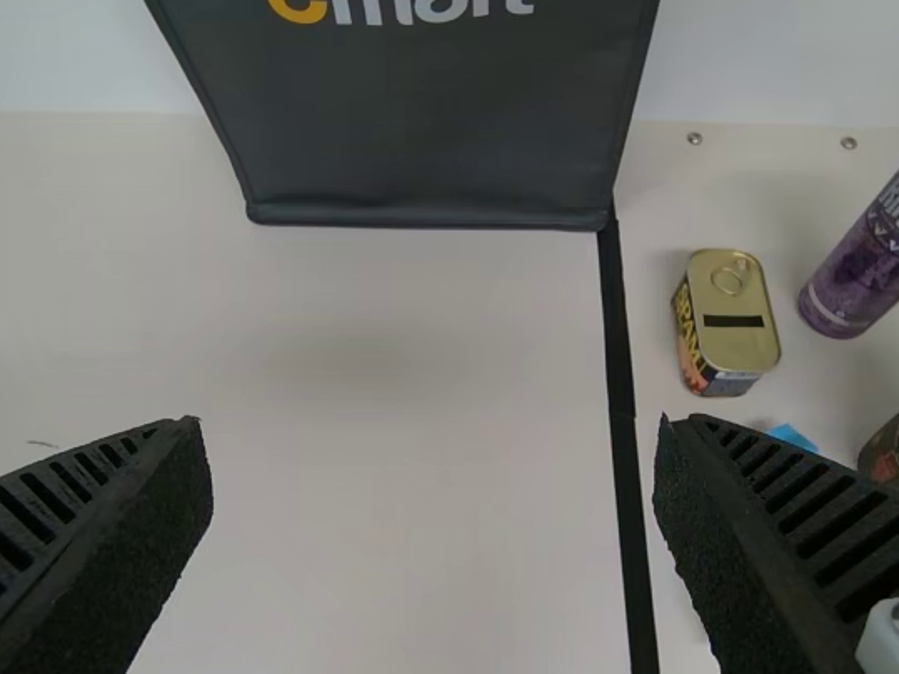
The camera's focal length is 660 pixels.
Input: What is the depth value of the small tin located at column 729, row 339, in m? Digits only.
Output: 0.450
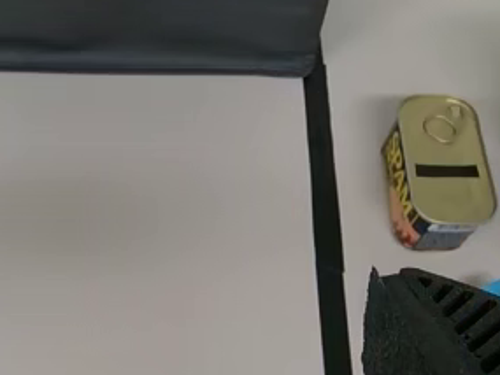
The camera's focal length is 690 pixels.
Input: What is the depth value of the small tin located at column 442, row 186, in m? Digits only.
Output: 0.452
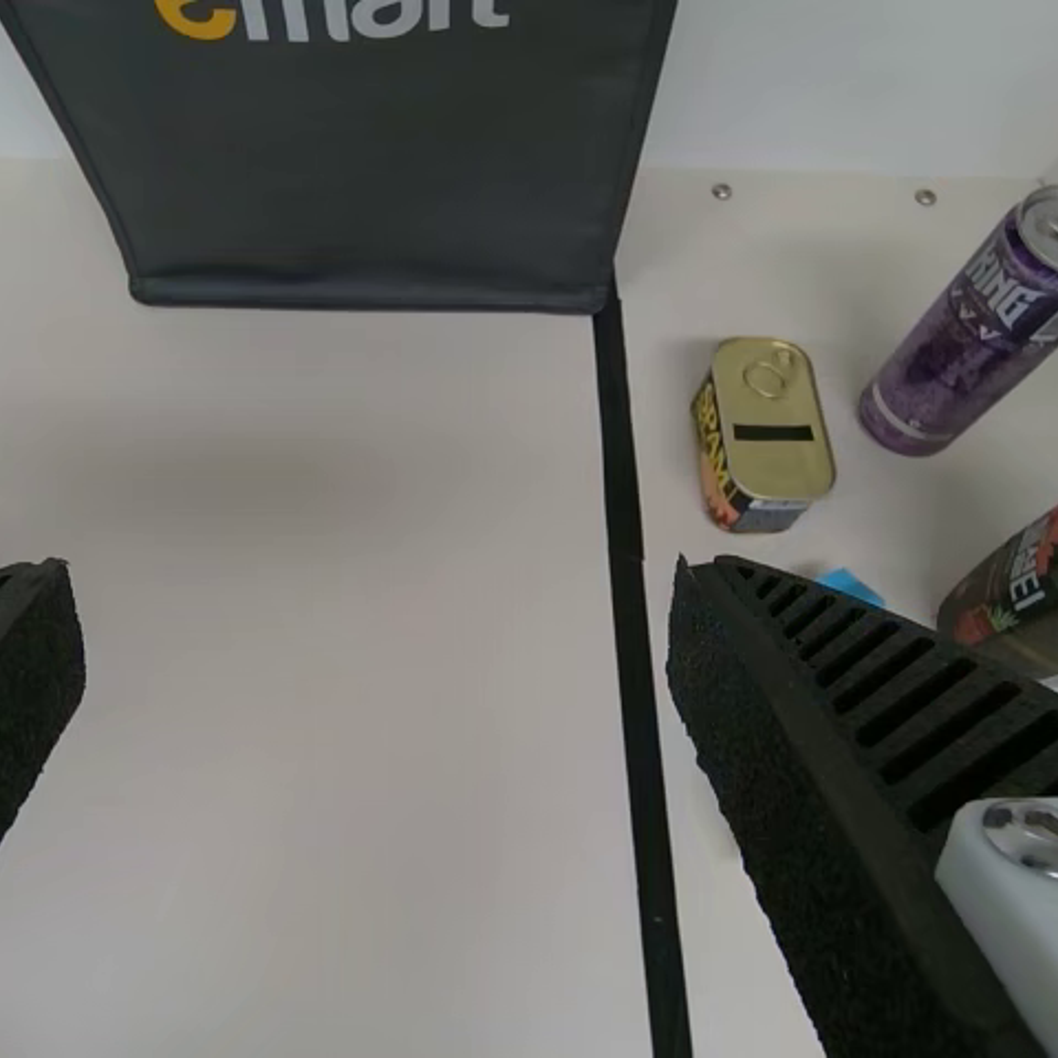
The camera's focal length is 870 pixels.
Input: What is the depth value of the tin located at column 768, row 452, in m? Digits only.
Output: 0.451
